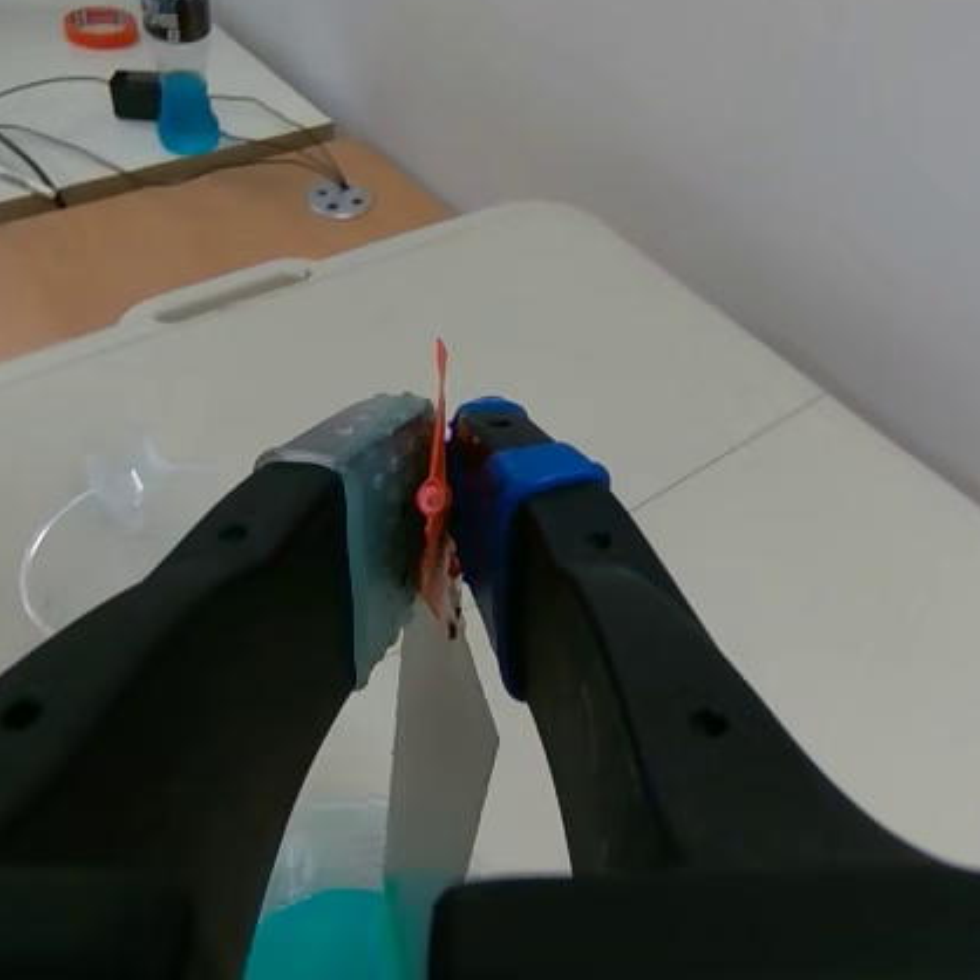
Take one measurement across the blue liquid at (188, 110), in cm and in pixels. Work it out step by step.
Physical size: about 8.7 cm
Opposite edges: (188, 73), (188, 153)
Apparent size = 153 - 73 = 80 px
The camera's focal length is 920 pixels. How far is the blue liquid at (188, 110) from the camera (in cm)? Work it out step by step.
Distance = focal length * physical size / apparent size = 920 * 8.7 / 80 = 100.0 cm
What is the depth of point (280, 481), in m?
0.098
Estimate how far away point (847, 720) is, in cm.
44.0
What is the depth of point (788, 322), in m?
0.763
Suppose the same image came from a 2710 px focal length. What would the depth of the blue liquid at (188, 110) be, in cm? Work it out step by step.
Distance = focal length * physical size / apparent size = 2710 * 8.7 / 80 = 294.7 cm
